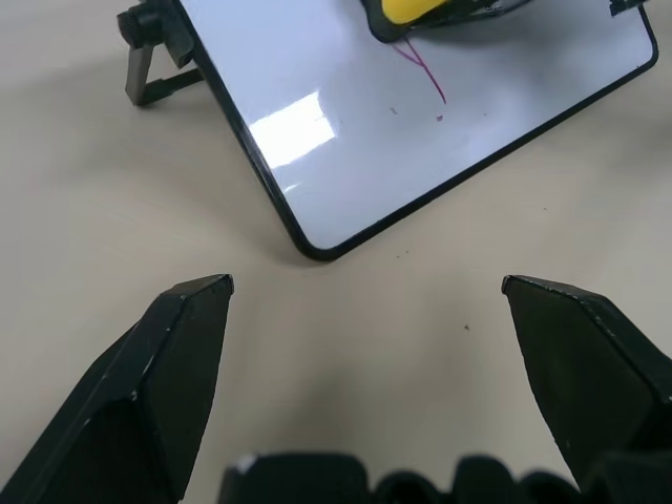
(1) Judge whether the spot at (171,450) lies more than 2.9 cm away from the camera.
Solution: yes
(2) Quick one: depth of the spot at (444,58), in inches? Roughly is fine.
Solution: 8 in
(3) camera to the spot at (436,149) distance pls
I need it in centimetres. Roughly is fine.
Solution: 19 cm
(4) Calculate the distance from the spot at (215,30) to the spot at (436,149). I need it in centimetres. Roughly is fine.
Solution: 11 cm
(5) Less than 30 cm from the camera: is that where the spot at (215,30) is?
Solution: yes
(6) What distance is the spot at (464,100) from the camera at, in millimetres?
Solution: 201 mm
